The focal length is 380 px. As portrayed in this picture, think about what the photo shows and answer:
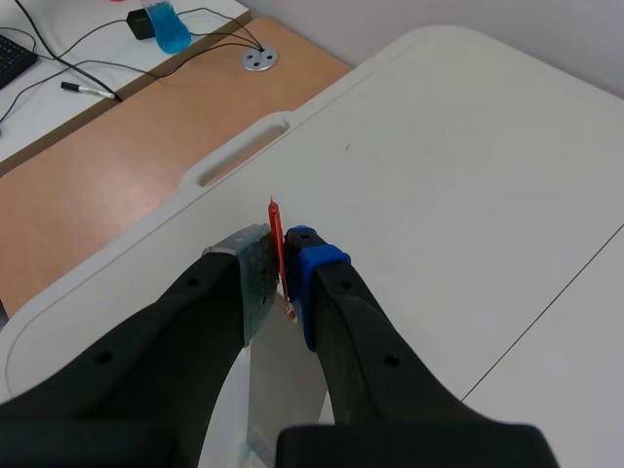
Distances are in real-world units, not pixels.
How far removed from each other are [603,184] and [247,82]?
62.7cm

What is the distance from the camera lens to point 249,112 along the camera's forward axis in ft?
2.299

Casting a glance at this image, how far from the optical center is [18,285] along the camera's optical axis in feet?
1.905

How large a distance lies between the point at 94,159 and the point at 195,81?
9.68 inches

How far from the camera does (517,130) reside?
336 mm

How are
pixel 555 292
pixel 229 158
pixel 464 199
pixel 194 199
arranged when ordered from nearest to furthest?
pixel 555 292 → pixel 464 199 → pixel 194 199 → pixel 229 158

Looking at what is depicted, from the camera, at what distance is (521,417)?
23.2cm

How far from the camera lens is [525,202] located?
301 millimetres

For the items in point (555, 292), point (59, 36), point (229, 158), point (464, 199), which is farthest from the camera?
point (59, 36)

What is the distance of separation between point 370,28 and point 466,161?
403 millimetres

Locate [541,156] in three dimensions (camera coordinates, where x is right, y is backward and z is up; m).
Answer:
(0.189, -0.320, 0.064)

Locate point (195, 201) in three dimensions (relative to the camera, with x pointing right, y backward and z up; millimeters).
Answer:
(-109, -340, 27)

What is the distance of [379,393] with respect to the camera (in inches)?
2.32

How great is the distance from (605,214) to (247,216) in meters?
0.282

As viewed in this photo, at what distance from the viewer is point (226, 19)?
82.7 cm

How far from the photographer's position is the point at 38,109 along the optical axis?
76.1cm

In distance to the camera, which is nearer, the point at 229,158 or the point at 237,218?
the point at 237,218

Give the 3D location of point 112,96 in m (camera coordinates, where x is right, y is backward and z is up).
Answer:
(-0.409, -0.754, 0.272)

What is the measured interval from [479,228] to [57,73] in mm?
920

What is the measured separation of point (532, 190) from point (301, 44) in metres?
0.622

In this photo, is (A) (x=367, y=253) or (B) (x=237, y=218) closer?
(A) (x=367, y=253)

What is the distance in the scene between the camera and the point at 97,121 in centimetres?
74.0

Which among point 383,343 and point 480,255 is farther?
point 480,255
